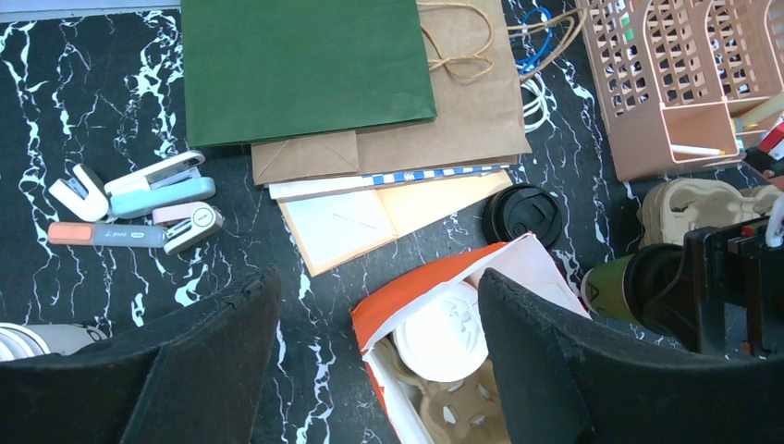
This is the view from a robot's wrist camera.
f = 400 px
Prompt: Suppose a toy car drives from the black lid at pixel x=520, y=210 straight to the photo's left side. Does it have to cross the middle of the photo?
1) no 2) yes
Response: 2

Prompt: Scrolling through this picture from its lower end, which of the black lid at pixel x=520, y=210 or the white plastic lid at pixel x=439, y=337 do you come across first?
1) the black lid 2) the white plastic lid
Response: 2

